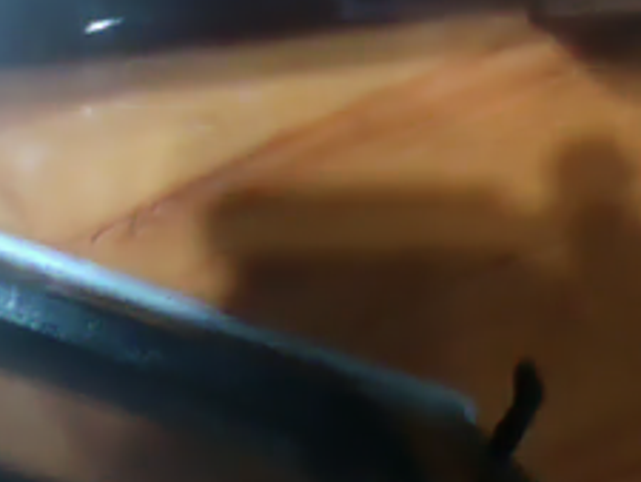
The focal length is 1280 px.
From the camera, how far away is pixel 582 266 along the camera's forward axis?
18.99 inches

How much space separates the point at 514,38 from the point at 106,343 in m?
0.18

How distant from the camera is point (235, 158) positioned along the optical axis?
45.5cm

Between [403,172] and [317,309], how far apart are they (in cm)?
5.8

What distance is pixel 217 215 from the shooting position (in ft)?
1.50

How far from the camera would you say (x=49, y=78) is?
1.442 feet

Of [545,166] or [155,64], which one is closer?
[155,64]

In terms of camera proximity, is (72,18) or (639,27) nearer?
(72,18)

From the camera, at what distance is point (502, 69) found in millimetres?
466

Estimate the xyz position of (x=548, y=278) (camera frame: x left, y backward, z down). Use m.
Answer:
(-0.082, -0.481, 0.013)

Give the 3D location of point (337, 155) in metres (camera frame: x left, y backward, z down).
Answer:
(-0.006, -0.461, -0.030)

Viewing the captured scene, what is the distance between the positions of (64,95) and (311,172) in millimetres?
92

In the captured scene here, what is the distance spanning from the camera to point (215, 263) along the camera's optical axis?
460 millimetres

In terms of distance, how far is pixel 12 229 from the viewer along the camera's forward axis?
1.462ft

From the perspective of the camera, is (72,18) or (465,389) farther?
(465,389)

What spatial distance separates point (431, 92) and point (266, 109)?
5.9 cm

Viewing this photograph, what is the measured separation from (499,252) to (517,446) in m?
0.07

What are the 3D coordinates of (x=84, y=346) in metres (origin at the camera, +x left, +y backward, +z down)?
(0.080, -0.434, 0.036)

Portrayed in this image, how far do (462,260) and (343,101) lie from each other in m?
0.07

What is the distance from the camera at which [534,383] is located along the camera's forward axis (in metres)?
0.49

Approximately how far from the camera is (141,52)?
0.44 metres
